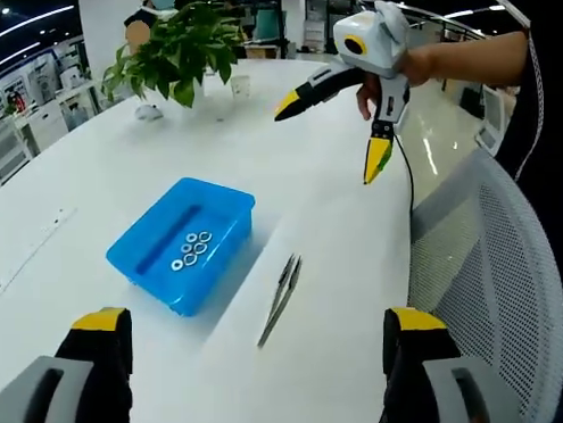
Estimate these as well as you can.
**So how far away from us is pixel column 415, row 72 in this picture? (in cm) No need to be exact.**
24cm

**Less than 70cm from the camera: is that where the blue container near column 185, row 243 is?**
Yes

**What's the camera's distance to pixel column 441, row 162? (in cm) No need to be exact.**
190cm

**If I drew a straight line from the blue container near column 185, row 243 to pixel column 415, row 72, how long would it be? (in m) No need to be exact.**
0.38m

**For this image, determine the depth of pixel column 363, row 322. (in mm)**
234mm

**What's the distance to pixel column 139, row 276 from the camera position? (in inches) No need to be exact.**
8in

